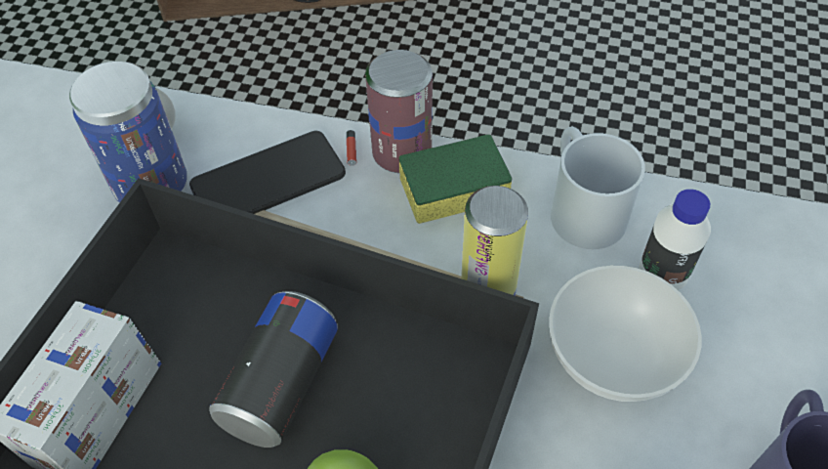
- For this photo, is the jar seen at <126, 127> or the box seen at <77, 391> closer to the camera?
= box
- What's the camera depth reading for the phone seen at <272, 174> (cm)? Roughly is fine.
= 87
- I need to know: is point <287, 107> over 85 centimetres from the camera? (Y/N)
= Y
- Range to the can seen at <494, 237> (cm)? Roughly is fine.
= 67
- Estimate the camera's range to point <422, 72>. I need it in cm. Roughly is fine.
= 80
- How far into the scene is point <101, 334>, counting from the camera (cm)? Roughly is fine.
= 67
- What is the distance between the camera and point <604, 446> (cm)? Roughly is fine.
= 70
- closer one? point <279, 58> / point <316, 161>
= point <316, 161>
